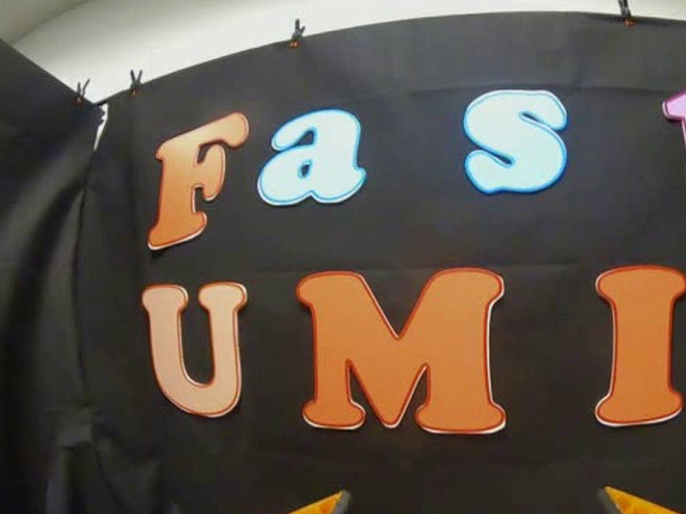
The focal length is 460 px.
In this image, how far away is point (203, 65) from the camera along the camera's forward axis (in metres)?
1.141

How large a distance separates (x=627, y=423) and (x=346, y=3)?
130.5 centimetres

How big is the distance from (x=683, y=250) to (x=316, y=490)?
83.4cm

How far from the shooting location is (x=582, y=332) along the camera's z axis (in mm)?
648

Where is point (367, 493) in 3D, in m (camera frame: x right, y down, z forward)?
(0.018, 0.479, 0.726)

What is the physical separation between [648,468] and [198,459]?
0.913 meters

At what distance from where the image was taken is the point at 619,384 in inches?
23.93

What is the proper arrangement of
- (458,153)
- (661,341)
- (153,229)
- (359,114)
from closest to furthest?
(661,341)
(458,153)
(359,114)
(153,229)

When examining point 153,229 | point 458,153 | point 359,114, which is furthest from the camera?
point 153,229

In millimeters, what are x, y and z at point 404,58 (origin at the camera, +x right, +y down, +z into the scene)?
(99, -489, 902)

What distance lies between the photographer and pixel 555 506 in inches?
23.66

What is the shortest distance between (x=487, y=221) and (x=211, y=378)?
2.122ft

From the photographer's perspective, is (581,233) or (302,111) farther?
(302,111)

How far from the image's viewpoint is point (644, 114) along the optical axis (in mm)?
693

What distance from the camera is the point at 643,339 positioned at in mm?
609

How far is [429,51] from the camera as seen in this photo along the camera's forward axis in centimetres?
88.7

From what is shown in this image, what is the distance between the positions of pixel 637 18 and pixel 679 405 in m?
0.951

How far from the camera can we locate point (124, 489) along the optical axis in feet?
3.238

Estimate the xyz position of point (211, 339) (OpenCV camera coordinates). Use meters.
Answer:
(-0.277, 0.181, 0.914)

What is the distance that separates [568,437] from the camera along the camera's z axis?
2.034 feet

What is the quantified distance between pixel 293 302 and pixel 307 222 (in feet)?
0.562

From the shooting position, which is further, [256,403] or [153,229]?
[153,229]

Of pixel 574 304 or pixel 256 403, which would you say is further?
pixel 256 403
